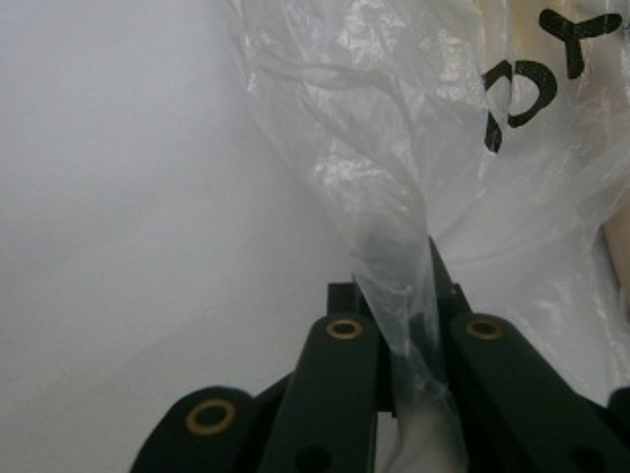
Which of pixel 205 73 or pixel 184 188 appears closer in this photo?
pixel 184 188

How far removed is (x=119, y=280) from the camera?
4.81 inches

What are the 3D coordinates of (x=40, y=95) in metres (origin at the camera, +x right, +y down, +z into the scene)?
(-0.093, -0.048, 0.151)

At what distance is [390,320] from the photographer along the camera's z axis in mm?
79

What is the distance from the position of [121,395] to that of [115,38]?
0.131 m

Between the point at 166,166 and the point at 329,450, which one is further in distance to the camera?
the point at 166,166

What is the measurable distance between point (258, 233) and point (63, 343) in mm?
59

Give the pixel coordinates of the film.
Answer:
(400, 129)

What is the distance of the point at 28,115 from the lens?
5.75 inches

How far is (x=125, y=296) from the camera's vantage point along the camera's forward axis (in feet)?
0.394

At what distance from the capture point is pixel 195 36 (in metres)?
0.171

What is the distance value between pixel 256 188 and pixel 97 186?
49 mm

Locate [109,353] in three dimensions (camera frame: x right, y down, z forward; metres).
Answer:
(-0.052, 0.030, 0.112)

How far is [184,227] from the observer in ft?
0.434

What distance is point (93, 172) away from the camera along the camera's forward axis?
0.138 meters

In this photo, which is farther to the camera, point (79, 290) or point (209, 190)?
point (209, 190)

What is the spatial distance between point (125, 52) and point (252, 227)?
88 millimetres

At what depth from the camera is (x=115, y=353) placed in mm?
113
